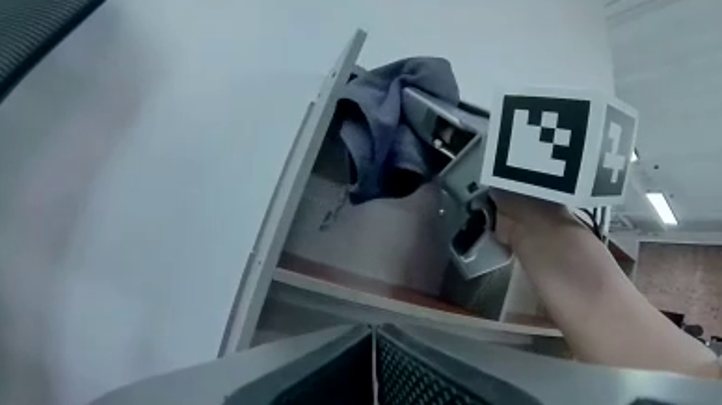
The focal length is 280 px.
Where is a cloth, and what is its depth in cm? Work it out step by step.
Position in the image: (389, 158)
Opposite edges: (390, 63), (413, 191)
Apparent span = √((413 − 390)² + (191 − 63)²) = 130 px
Physical span ≈ 13.5 cm
Distance = focal length × physical span ÷ apparent span = 280 × 13.5 ÷ 130 = 29.1 cm
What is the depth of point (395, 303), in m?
0.28
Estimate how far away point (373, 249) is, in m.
0.42
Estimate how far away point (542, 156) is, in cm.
14.2
